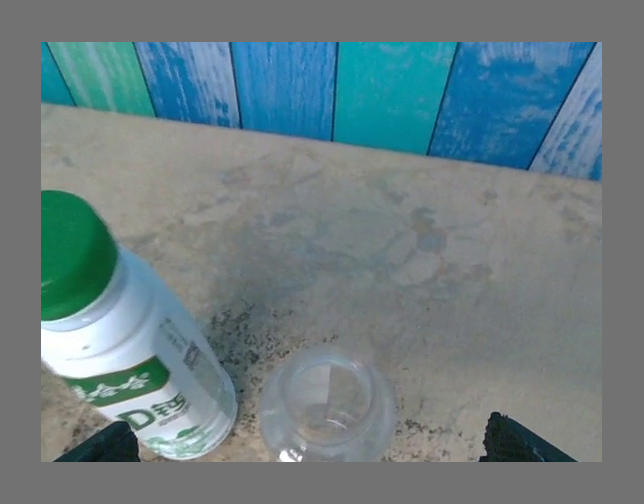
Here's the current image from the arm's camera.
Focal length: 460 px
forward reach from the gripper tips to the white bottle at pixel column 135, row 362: 0.068 metres.
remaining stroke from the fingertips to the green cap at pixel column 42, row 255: 0.052 metres.
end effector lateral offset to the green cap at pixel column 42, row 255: 0.079 metres to the left.
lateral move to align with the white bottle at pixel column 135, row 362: 0.066 metres to the left.
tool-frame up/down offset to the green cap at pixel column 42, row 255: 0.020 metres up.
